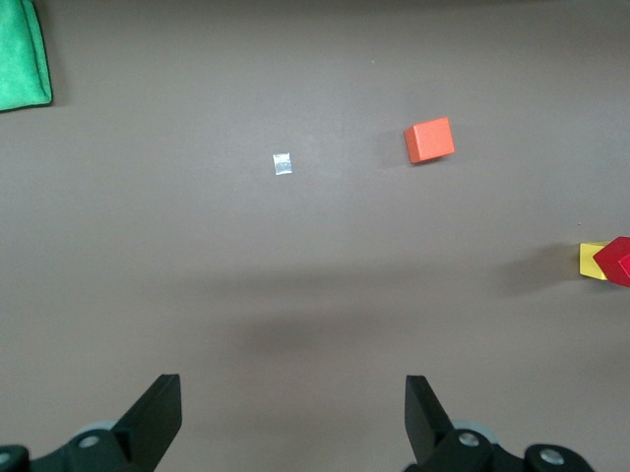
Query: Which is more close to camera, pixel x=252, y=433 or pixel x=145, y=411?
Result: pixel x=145, y=411
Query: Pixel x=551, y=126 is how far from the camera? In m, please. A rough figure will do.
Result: 0.57
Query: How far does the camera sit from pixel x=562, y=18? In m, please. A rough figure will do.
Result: 0.55
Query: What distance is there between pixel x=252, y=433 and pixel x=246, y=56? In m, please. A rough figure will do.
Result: 0.57
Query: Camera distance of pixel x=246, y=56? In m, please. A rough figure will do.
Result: 0.54
